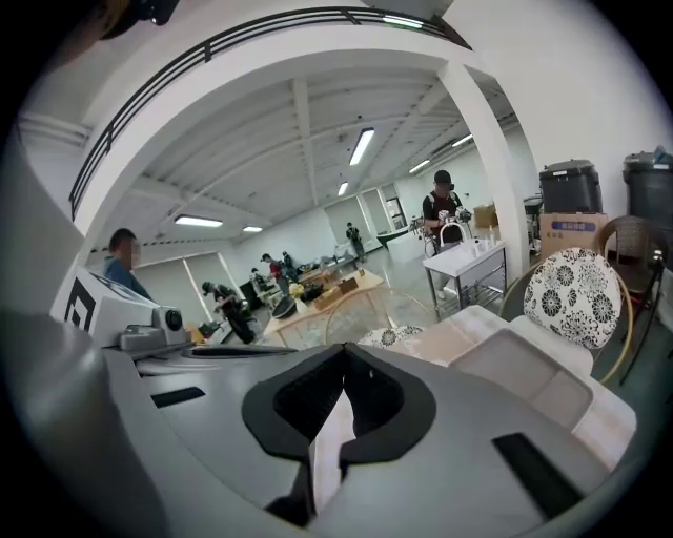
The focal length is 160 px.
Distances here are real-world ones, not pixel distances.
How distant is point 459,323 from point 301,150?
9.359ft

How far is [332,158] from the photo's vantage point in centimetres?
284.2

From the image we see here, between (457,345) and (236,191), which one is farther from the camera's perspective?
(236,191)

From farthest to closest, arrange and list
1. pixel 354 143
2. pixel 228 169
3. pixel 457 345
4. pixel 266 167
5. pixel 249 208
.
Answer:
pixel 249 208, pixel 354 143, pixel 266 167, pixel 228 169, pixel 457 345

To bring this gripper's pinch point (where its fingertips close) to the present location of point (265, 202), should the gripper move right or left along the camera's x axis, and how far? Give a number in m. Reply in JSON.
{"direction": "left", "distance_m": 1.967}

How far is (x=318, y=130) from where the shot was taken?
5.872ft

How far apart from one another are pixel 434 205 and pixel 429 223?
199 millimetres

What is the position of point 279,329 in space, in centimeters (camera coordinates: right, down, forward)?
(-64.0, 62.4, 148.4)

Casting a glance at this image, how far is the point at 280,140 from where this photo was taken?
5.508 feet

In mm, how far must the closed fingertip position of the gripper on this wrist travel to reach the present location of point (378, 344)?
715

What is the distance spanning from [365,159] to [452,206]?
2976 mm

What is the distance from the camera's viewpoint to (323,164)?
2961mm

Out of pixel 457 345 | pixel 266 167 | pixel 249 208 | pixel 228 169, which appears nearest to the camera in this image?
pixel 457 345

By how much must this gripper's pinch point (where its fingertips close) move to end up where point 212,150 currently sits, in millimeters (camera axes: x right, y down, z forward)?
(-1441, -1363, 1129)

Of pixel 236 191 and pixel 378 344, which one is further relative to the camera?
pixel 236 191

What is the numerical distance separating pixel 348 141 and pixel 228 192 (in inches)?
91.61

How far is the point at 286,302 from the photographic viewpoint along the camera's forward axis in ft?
6.05

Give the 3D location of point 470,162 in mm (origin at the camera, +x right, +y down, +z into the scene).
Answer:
(3846, -3177, 3467)

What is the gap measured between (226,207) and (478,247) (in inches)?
156.69

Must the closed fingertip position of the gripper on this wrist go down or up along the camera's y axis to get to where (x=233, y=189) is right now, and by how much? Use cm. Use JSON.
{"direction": "up", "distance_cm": 145.3}

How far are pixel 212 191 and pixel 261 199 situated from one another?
4.587 feet

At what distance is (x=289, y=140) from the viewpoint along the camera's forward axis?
1.76 meters

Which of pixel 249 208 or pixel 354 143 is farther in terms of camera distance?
pixel 249 208

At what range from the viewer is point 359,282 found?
1.77 metres

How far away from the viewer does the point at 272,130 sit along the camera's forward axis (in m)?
1.44

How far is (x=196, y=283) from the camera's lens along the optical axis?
129.72 inches

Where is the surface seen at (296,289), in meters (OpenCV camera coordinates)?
(-0.444, 0.208, 1.475)
